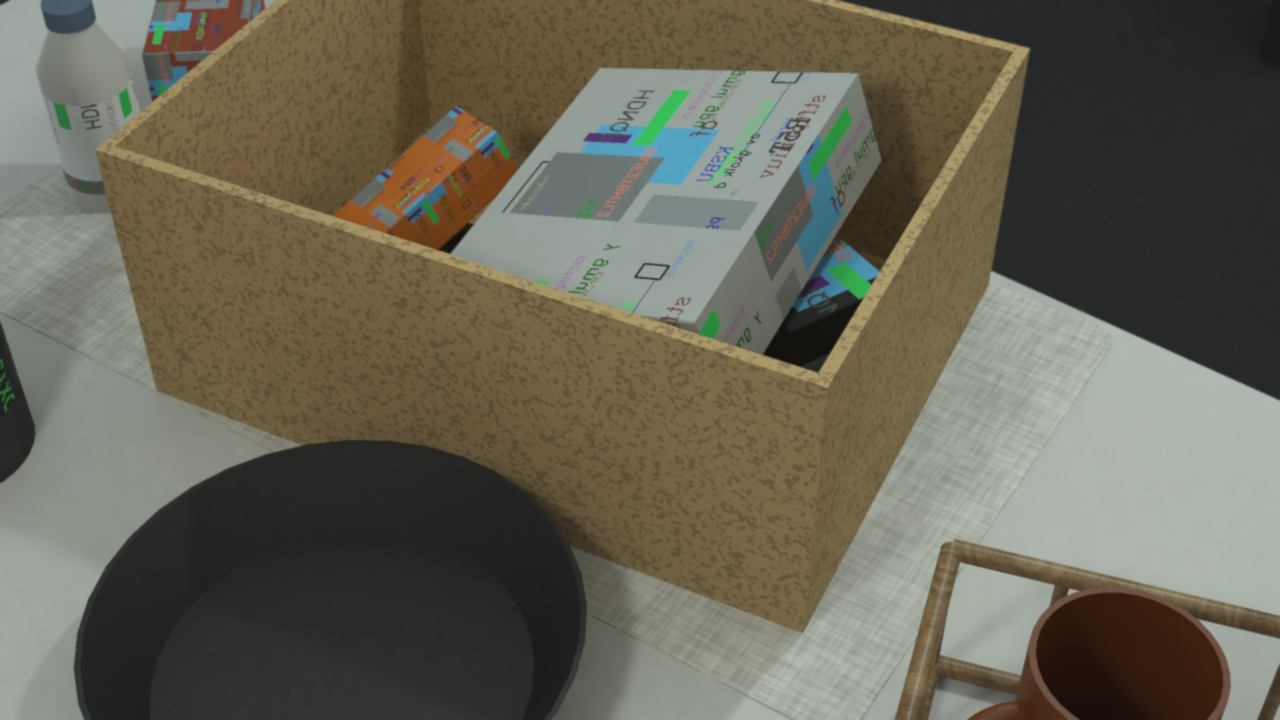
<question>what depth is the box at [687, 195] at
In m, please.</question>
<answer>0.918 meters.</answer>
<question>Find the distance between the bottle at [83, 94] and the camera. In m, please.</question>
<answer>1.076 meters.</answer>
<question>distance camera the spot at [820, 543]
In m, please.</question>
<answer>0.858 meters.</answer>
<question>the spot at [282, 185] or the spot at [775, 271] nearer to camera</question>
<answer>The spot at [775, 271].</answer>
